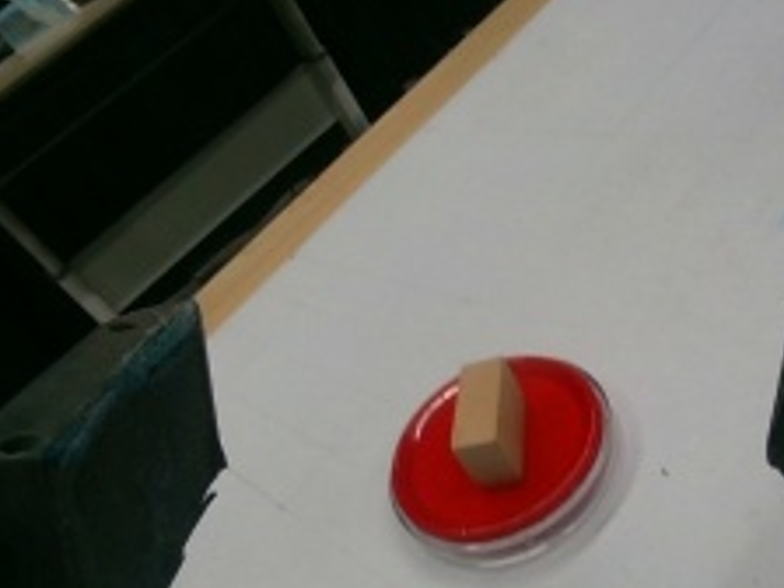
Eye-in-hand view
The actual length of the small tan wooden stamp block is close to 0.039 m.
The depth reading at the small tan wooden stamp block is 0.231 m.
